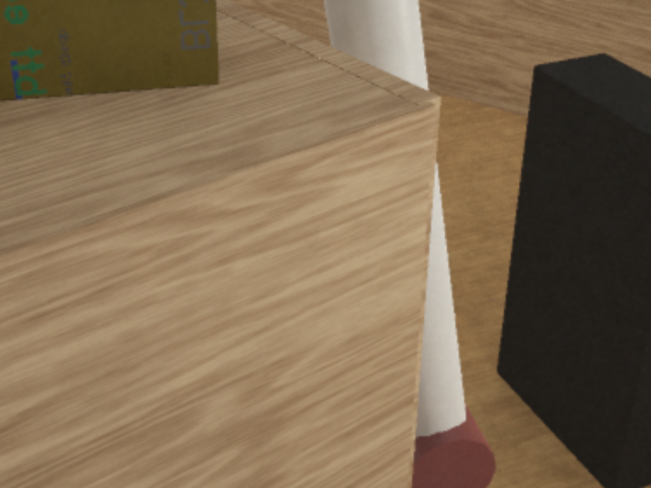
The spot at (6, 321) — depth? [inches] 12.4 inches.
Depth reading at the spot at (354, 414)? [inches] 18.0 inches.
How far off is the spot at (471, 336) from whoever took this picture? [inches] 104.4 inches.
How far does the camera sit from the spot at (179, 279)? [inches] 13.9 inches.
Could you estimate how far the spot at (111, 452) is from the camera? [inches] 14.6 inches.
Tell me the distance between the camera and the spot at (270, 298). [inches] 15.3 inches.
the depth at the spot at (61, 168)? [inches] 13.8 inches.
